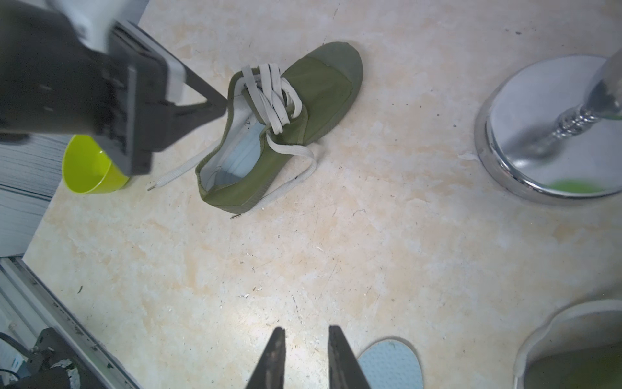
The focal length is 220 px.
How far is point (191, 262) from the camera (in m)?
0.330
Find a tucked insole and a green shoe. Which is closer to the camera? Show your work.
Tucked insole: pixel (238, 164), depth ≈ 31.4 cm
Green shoe: pixel (282, 115), depth ≈ 24.5 cm
Comparison: 24.5 < 31.4
Closer to the camera: green shoe
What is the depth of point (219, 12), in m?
0.390
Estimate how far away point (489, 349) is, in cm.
22.1
